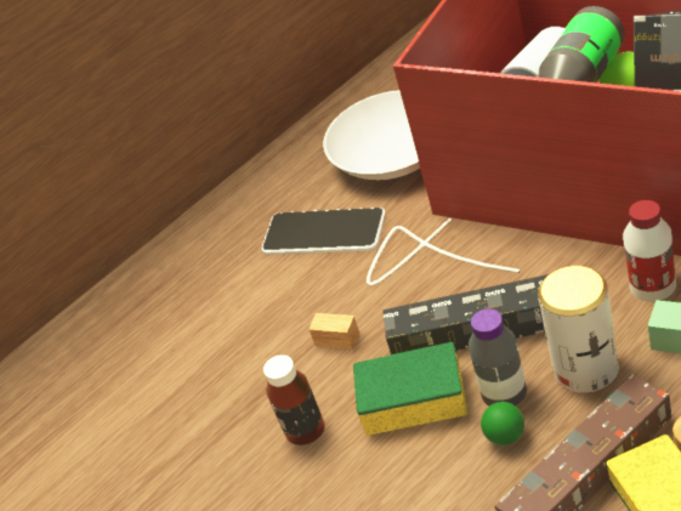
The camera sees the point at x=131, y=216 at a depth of 1.6 meters.
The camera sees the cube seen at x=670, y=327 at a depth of 1.2 meters.
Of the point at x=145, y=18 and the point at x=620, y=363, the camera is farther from the point at x=145, y=18.
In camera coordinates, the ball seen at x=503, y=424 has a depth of 1.2 meters.
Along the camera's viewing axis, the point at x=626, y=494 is 1.1 meters out.
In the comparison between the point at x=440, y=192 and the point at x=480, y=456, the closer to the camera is the point at x=480, y=456.
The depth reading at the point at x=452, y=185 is 1.4 meters.
